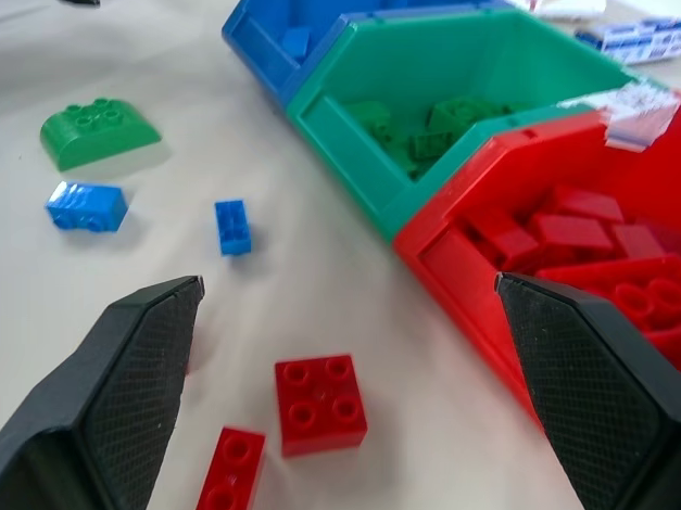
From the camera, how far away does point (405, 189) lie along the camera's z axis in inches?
7.91

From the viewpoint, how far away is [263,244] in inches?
8.85

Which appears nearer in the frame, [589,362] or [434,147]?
[589,362]

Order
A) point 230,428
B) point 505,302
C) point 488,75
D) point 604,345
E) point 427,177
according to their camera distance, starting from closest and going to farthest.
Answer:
point 604,345 → point 505,302 → point 230,428 → point 427,177 → point 488,75

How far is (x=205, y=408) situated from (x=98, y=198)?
12.2 cm

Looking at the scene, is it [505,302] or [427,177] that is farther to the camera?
[427,177]

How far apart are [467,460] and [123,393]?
0.141 m

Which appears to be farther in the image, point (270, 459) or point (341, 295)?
point (341, 295)

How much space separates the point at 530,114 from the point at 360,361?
0.447ft

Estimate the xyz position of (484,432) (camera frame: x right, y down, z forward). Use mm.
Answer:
(58, 71, 172)

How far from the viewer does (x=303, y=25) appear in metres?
0.335

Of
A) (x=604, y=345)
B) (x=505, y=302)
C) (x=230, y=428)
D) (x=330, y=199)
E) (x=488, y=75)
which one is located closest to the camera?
(x=604, y=345)

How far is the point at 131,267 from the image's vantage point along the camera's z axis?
205 millimetres

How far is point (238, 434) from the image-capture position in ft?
0.489

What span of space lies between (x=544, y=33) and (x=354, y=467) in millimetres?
275

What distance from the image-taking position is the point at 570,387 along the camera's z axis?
0.246 ft

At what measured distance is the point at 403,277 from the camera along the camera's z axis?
221 millimetres

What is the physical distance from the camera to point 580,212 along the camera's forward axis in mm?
200

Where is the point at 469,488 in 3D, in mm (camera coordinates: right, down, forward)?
(47, 86, 157)

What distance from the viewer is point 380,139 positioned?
0.855 feet

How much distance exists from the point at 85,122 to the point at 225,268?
0.422 feet

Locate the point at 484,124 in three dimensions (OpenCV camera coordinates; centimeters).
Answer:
(6.3, -5.7, 18.7)

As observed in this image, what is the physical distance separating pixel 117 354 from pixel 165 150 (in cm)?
23.1
